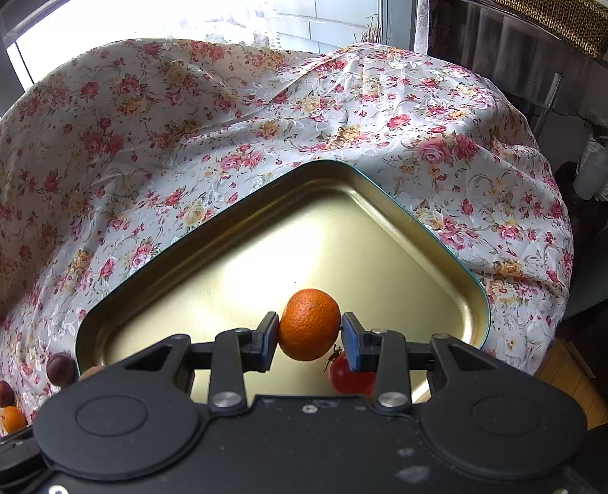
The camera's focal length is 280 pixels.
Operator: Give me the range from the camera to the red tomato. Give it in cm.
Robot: about 15.8 centimetres
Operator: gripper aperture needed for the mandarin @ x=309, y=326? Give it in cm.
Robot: about 2.6 centimetres
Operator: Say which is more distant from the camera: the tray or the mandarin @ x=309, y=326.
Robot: the tray
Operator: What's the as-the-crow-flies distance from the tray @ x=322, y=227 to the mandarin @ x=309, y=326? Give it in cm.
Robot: about 13.5 centimetres
